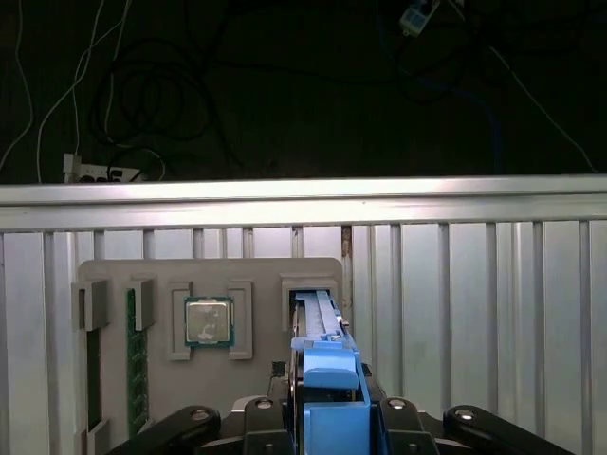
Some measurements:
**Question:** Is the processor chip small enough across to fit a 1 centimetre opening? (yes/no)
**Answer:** no

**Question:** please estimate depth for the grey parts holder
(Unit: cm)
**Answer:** 29.1

